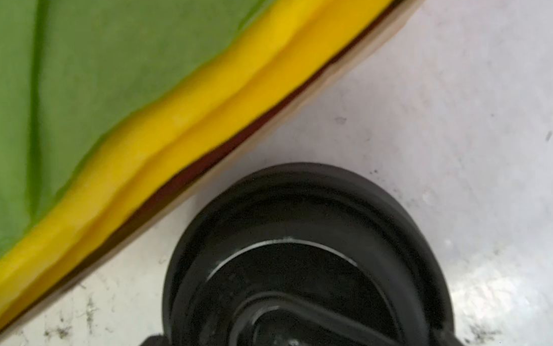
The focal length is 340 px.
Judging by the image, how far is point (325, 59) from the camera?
63 mm

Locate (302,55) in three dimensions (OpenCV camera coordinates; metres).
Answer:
(0.005, -0.021, 0.064)

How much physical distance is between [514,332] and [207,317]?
0.100 meters

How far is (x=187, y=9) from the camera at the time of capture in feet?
0.211

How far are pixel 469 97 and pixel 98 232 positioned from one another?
0.355ft

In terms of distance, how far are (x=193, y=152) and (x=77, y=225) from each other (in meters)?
0.031

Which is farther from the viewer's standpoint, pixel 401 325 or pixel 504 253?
pixel 504 253

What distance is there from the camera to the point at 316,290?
3.58 inches

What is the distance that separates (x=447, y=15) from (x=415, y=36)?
0.011m

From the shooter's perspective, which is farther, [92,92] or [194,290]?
[194,290]

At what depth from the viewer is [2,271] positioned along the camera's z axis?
85 millimetres

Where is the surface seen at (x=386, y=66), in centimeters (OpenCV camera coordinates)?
(3.5, -3.1, 10.4)

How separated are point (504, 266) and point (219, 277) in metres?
0.090

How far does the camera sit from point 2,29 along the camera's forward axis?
0.243 feet

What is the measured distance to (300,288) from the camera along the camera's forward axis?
9.2 cm

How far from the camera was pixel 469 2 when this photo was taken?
0.096 m

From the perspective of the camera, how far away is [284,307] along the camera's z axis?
0.092m

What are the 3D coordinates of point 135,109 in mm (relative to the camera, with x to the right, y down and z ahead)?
(-28, -12, 70)

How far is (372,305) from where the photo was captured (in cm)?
8.7

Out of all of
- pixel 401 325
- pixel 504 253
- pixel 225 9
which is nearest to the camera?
pixel 225 9

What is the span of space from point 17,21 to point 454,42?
11.2 centimetres

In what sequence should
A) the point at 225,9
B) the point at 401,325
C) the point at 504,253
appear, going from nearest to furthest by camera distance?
the point at 225,9, the point at 401,325, the point at 504,253

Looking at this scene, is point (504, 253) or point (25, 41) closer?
point (25, 41)
